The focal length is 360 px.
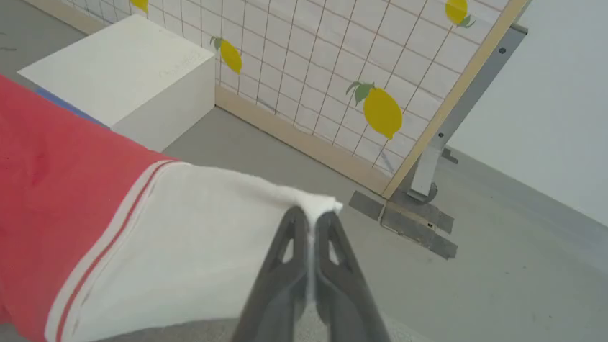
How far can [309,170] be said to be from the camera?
0.828m

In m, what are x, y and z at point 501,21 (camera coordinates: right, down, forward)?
(0.277, -0.209, 0.504)

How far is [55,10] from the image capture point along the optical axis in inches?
37.51

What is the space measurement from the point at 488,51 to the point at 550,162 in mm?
400

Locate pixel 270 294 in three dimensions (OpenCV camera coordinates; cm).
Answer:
(-0.7, 2.6, 7.3)

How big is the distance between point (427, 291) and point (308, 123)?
1.381 feet

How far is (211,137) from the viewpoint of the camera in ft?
2.757

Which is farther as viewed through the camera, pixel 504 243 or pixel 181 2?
pixel 504 243

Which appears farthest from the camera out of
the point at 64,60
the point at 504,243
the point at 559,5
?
the point at 504,243

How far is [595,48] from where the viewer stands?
2.031 feet

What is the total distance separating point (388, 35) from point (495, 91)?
0.309 meters

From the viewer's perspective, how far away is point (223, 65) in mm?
791

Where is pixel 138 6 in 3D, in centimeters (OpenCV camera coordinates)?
(-37.1, -36.9, 79.4)

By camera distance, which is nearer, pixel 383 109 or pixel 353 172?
pixel 383 109

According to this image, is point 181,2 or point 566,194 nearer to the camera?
point 181,2

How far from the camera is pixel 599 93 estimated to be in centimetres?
66.0

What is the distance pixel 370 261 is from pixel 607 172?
1.762ft

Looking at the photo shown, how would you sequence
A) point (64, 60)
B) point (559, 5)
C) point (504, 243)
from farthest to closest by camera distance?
point (504, 243), point (64, 60), point (559, 5)

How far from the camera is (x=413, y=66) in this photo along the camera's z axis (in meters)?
0.601

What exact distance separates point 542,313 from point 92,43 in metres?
1.076

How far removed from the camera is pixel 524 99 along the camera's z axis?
2.395ft

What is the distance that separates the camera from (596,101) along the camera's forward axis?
0.670 m

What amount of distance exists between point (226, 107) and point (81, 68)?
31.5cm
